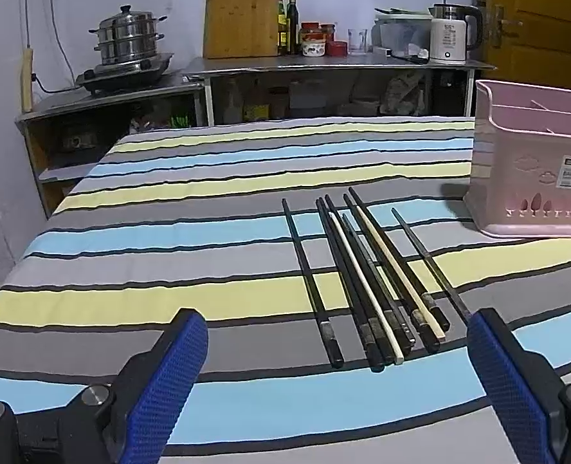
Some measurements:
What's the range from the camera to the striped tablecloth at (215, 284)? 0.321 m
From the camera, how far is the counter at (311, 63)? 1.320 m
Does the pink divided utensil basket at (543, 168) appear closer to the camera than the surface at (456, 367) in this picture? No
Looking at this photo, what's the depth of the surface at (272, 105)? 1.640 m
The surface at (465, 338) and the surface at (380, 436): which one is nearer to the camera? The surface at (380, 436)
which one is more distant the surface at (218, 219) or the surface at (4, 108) The surface at (4, 108)
